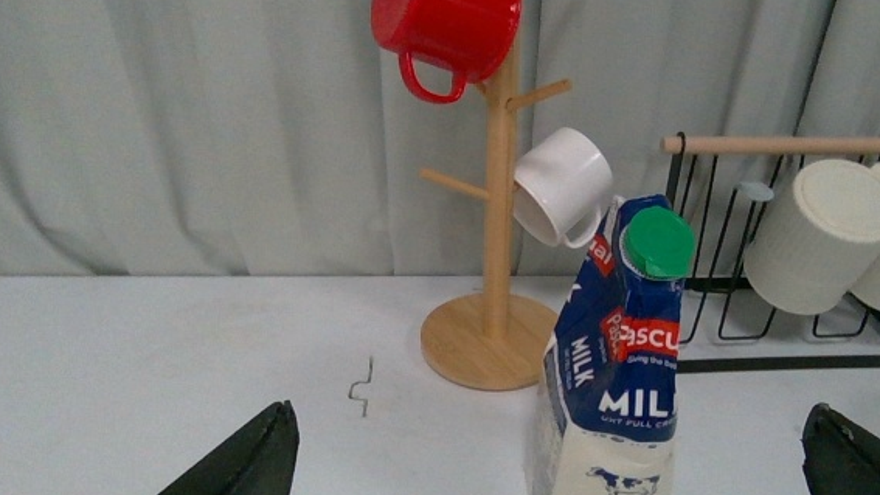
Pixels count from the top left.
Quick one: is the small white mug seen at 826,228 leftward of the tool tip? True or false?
false
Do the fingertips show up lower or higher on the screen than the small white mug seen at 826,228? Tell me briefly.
The fingertips are lower in the photo.
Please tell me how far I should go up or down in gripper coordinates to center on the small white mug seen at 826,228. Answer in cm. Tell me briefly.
Move 11 cm down.
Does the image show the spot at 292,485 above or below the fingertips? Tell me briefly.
In the image, the spot at 292,485 is below the fingertips.
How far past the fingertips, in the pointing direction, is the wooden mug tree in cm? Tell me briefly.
35 cm from the fingertips.
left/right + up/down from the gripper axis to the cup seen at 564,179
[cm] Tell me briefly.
Move 5 cm right and 10 cm down.
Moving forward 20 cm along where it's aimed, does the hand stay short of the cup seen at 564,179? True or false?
true
